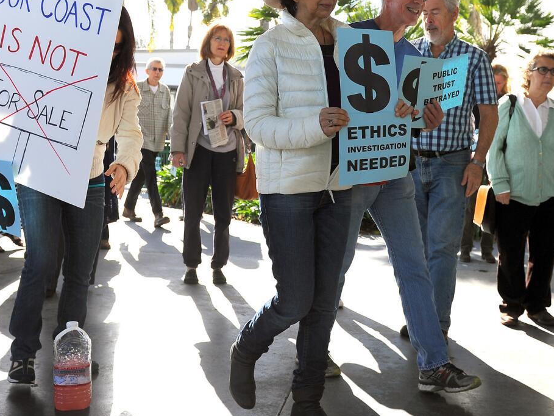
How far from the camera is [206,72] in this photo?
7.34 metres

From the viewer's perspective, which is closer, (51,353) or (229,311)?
(51,353)

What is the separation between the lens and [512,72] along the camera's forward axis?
8.06 metres

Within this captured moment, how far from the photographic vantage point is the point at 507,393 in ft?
14.2

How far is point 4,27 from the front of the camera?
415 centimetres

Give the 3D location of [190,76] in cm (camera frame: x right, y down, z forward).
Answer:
(-76, -116, 727)

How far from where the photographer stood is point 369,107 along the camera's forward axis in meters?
3.59

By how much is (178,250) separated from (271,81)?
18.2 ft

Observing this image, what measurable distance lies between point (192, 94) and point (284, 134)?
3.94 m

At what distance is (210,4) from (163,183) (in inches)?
888

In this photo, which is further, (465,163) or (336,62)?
(465,163)

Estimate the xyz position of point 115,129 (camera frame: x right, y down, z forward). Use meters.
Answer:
(-0.88, -0.43, 4.52)

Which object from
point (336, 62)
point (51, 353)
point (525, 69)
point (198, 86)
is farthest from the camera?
point (198, 86)

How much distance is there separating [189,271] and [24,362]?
300cm

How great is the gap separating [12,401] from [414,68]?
255 cm

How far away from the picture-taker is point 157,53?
3974cm

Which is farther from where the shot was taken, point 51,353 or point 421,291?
point 51,353

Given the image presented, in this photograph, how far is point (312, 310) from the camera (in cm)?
375

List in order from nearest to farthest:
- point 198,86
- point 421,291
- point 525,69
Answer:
1. point 421,291
2. point 525,69
3. point 198,86

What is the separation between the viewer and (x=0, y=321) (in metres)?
5.70

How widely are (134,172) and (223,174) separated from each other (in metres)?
2.70

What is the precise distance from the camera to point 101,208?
4.42 m

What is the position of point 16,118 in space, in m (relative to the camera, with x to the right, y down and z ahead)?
(-1.29, -0.44, 4.14)
